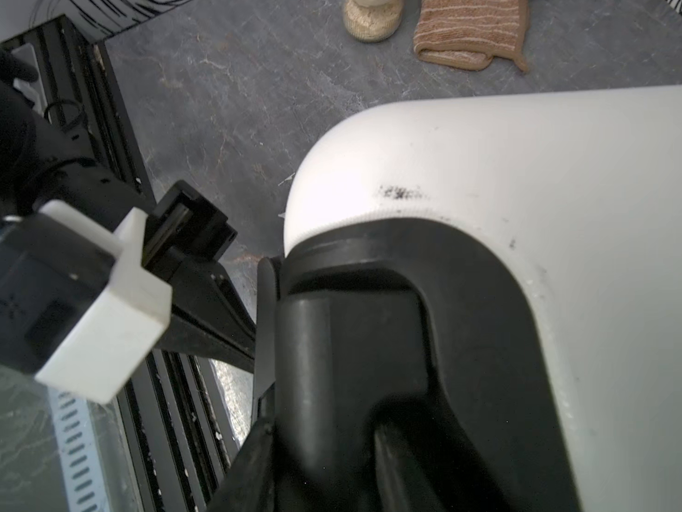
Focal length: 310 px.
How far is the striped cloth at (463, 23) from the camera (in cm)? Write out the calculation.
True size ~ 13.8 cm
Opposite edges: (418, 23), (527, 23)
Size in the image = 527 - 418 = 109 px
Distance from the camera = focal length * true size / size in the image = 310 * 13.8 / 109 = 39.2 cm
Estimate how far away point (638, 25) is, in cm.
40.3
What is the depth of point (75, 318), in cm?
8.3
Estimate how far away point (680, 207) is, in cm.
7.9
